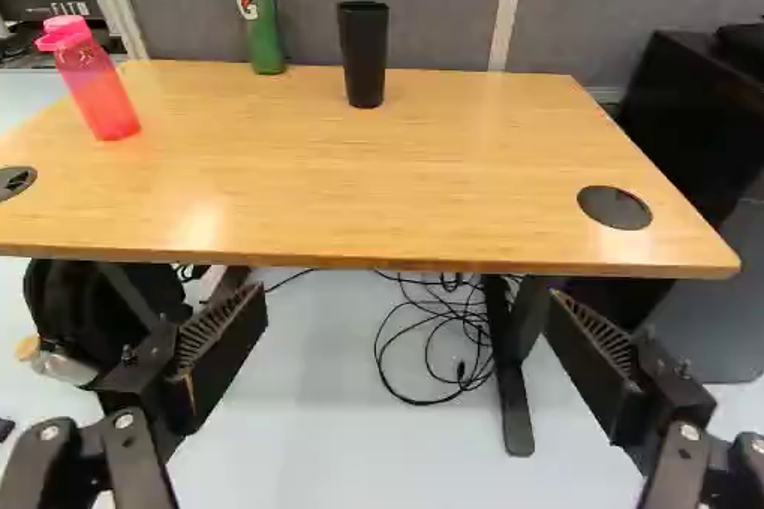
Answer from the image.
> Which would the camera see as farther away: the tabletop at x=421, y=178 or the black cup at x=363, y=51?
the black cup
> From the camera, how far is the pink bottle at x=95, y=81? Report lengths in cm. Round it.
approximately 50 centimeters
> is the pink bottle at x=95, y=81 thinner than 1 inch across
no
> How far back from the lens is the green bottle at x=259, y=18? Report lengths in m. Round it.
approximately 0.72 meters
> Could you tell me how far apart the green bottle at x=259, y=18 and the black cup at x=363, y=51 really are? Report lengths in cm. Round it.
approximately 27 centimeters
